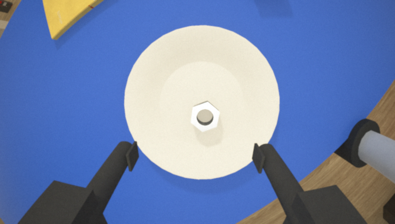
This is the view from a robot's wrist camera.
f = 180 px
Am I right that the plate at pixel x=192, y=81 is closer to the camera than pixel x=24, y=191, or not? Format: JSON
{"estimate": true}

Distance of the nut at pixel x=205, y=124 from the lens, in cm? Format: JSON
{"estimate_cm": 22}

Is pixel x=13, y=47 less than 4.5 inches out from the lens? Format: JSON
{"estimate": false}

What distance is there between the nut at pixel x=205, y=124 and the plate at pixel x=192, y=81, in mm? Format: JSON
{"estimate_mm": 57}

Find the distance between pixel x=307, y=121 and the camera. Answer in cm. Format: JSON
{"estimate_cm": 24}

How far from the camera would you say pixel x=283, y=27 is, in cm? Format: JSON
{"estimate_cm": 21}

